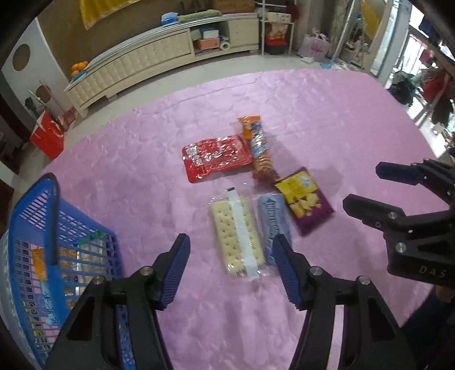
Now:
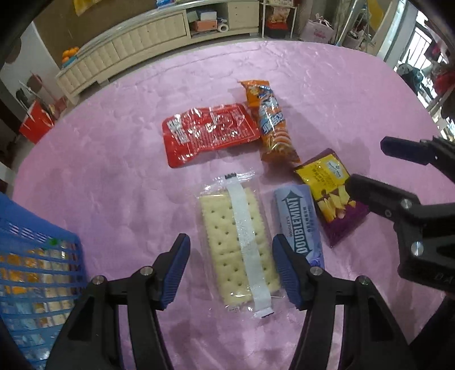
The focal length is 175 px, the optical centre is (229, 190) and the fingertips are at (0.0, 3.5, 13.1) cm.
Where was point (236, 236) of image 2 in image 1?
[234, 226]
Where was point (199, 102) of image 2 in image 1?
[208, 133]
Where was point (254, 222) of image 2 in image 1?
[246, 218]
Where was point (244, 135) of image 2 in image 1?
[241, 160]
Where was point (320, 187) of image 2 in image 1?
[292, 195]
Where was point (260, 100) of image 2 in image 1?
[252, 134]
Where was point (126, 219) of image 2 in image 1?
[157, 218]
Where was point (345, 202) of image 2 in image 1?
[311, 205]
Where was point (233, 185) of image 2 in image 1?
[232, 195]
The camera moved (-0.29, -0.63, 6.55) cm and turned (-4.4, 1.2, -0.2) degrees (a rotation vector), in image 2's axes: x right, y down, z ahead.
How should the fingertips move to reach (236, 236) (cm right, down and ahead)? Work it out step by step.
In image 1: (234, 226)
Lens distortion: small
Corrected for the turn = (234, 226) rotated by (4.4, -1.2, 0.2) degrees = (230, 212)
Disparity in y = 212 − 236 = -24 px
Pixels from centre = 212 − 190 = 22 px
Depth = (focal length × move down − pixels from centre × move ahead) / disparity = (175 × (-0.63) − 22 × 6.55) / (-24) = (-110.25 − 144.1) / (-24) = -254.35 / (-24) = 10.6 cm
Right of the camera = (x − centre x) × depth / focal length = (236 − 229) × 10.6 / 175 = 0.4 cm
Down from the camera = (y − centre y) × depth / focal length = (236 − 190) × 10.6 / 175 = 2.8 cm
Offset = (right, down, depth) − fingertips = (0.4, 2.8, 10.6) − (0.0, 3.5, 13.1) = (0.4, -0.7, -2.5) cm
Is that point where the fingertips would close? maybe
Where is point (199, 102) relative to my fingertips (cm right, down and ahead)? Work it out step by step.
In image 1: (208, 133)
Lens distortion: too large to triangulate
Depth by eye ≈ 16.3 cm
Right of the camera ≈ -3.1 cm
Down from the camera ≈ -9.1 cm
Offset = (right, down, depth) − fingertips = (-3.1, -9.1, 16.3) − (0.0, 3.5, 13.1) = (-3.1, -12.6, 3.2) cm
Is that point where the fingertips would close? no
